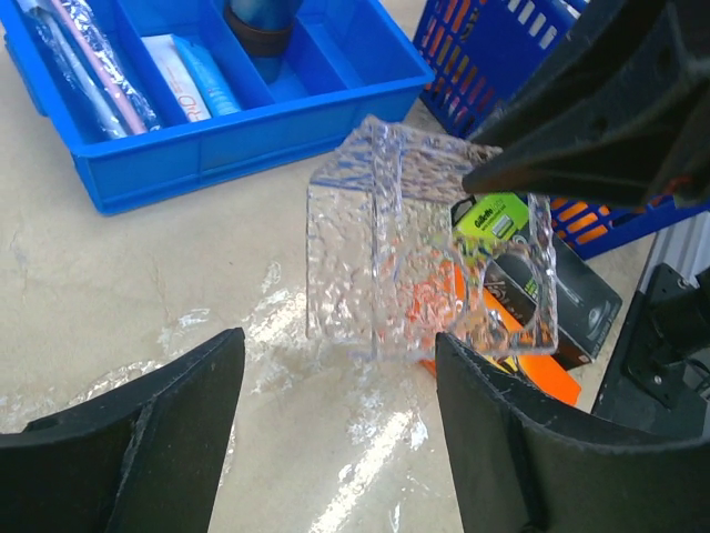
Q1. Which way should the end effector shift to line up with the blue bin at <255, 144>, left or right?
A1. Hmm, left.

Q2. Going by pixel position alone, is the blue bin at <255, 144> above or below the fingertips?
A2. The blue bin at <255, 144> appears above the fingertips in the picture.

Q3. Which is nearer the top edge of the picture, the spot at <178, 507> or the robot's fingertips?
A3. The robot's fingertips are closer to the top edge than the spot at <178, 507>.

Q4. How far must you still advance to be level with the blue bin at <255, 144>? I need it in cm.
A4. Something like 26.3 cm.

